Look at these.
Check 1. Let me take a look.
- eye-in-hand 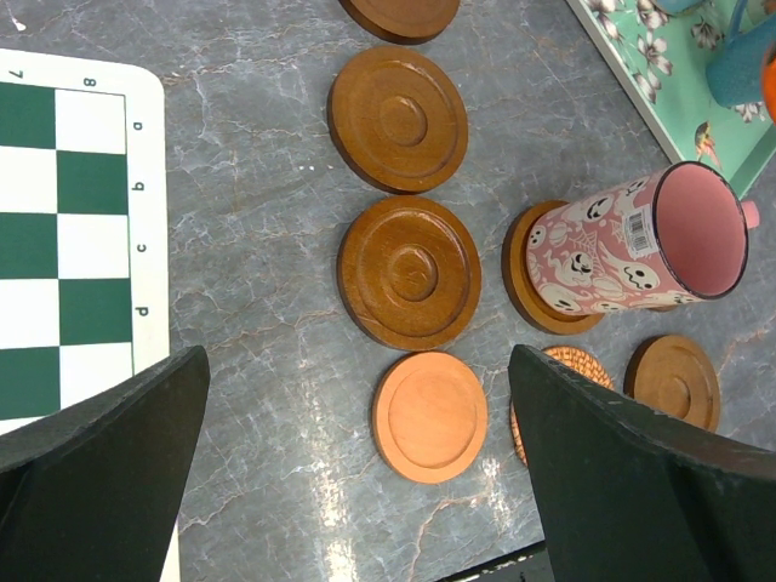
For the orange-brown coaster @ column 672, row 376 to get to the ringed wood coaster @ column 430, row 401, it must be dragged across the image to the left.
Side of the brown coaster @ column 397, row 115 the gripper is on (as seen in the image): left
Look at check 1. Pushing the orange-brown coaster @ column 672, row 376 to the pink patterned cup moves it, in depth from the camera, closer
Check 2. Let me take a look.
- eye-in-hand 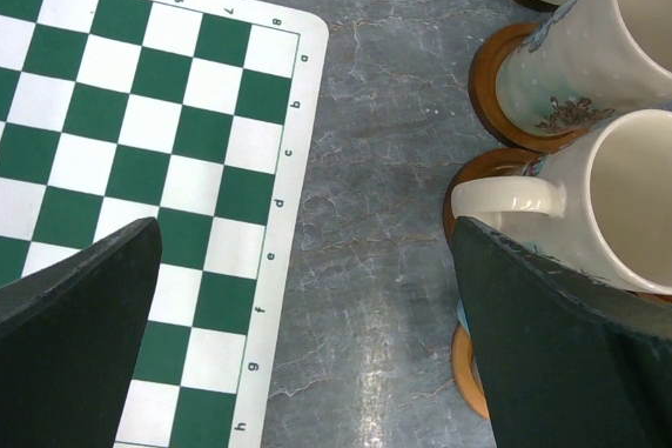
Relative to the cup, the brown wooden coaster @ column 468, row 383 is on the left in the image.
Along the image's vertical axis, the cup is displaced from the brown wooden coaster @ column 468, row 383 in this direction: up.
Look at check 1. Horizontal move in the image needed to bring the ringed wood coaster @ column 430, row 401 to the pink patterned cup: right.
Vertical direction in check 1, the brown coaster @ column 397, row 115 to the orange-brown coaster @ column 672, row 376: down.
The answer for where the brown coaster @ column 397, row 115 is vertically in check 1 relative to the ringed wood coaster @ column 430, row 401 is up.
